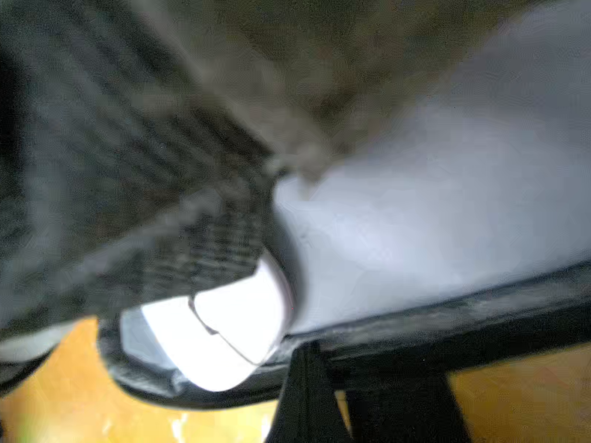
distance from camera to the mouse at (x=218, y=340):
9.3 cm
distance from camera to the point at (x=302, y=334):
9.5 cm
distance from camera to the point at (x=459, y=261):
7.3 cm
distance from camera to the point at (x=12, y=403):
23.3 cm
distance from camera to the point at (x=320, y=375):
7.9 cm
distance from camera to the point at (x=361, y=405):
8.6 cm
